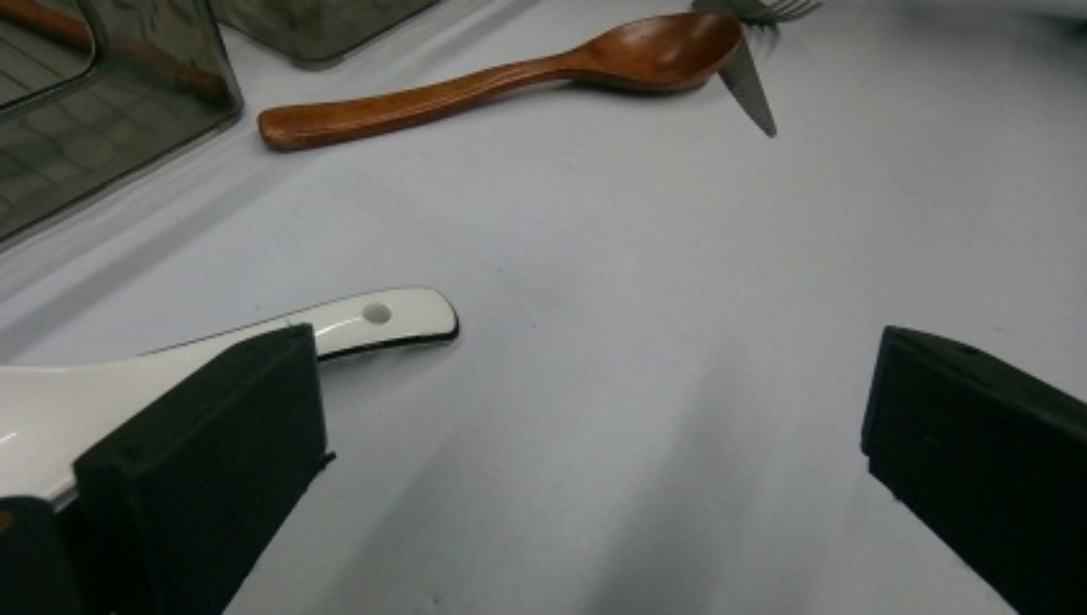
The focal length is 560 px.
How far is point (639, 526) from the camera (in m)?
0.118
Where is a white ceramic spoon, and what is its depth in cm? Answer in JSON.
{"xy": [65, 403], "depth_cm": 11.1}
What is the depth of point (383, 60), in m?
0.210
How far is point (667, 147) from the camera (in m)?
0.198
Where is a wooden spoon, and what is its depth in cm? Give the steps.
Position in the image: (662, 52)
Opposite edges: (260, 117), (737, 42)
Span in the image = √((737 - 260)² + (117 - 42)²) = 483 px
True span ≈ 17.3 cm
Distance = focal length × true span / span in the image = 560 × 17.3 / 483 = 20.1 cm
